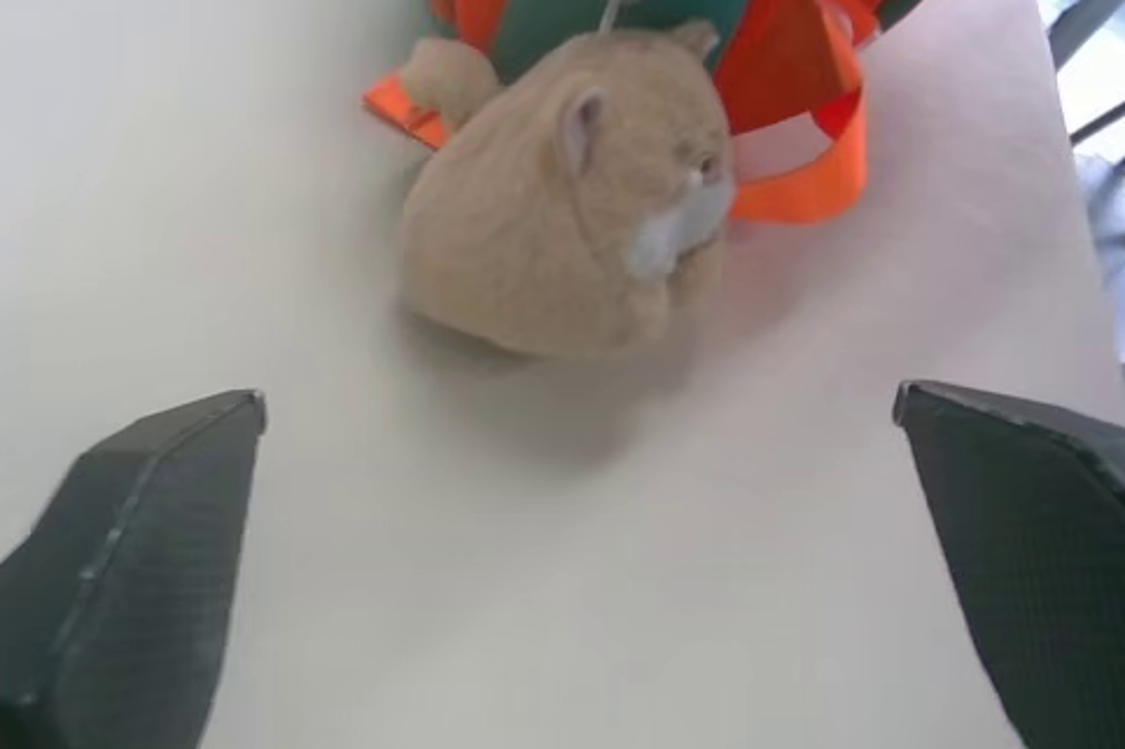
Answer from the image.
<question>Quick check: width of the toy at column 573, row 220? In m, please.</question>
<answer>0.069 m</answer>
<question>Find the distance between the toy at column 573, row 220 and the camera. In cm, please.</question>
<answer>18.0 cm</answer>
